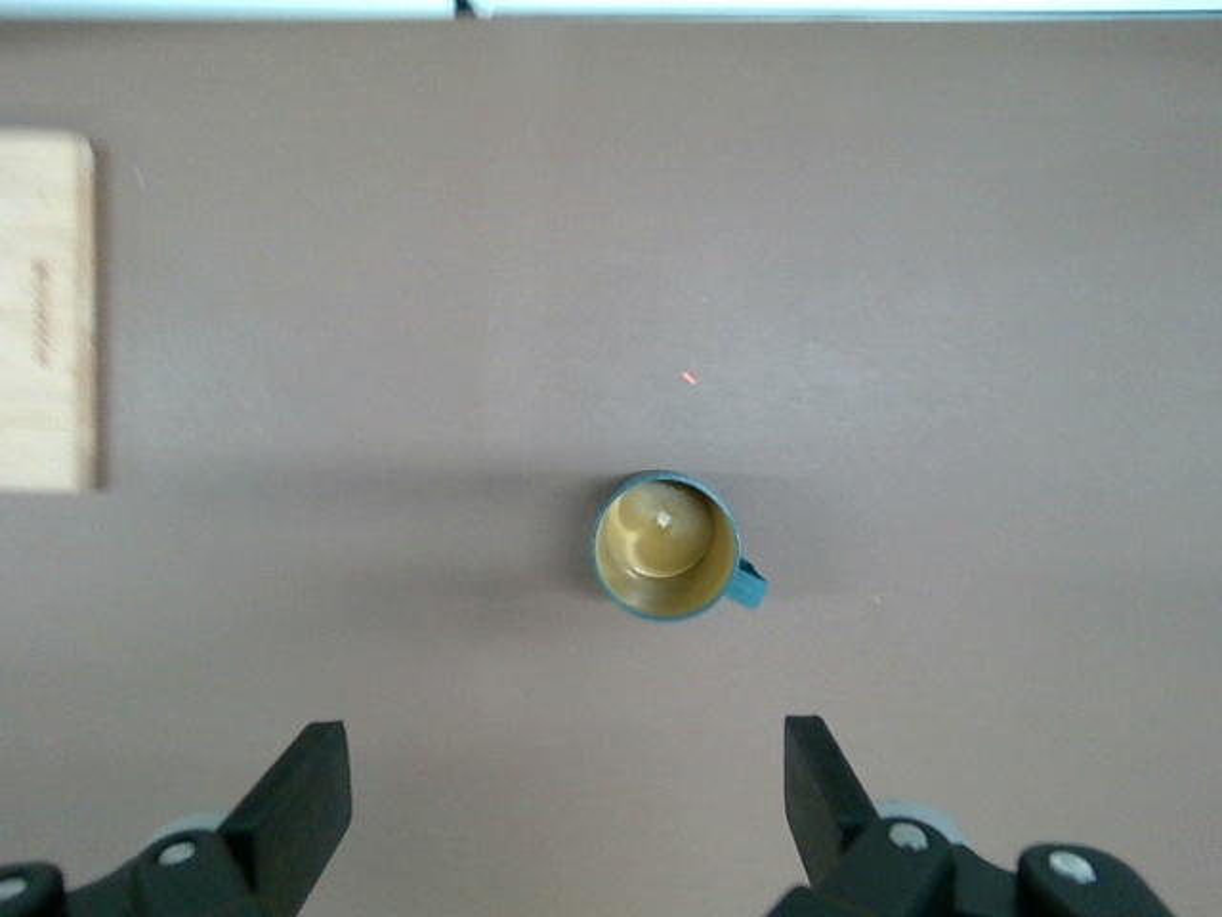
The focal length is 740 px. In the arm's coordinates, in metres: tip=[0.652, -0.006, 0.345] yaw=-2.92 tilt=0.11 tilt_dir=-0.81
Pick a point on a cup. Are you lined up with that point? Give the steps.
Cup: pixel (663, 547)
Going straight down, the gripper lands at: (622, 540)
Error right in the image ≈ 0.028 m
Error up in the image ≈ -0.005 m
Image right, in the arm's axes = (cos(yaw), sin(yaw)) = (cos(-2.92), sin(-2.92)) = (-0.976, -0.220)
Image up, in the arm's axes = (-sin(yaw), cos(yaw)) = (0.220, -0.976)
Move = error right × image right + error up × image up = 0.028 × (-0.976, -0.220) + (-0.005) × (0.220, -0.976) = (-0.028, -0.001) m
Target = tip + move = (0.652, -0.006) + (-0.028, -0.001) = (0.624, -0.007) m
Length of the move = √((-0.028)² + (-0.001)²) = 0.028 m
Lined up (within 0.02 m)? 0.028 ≥ 0.02, so no
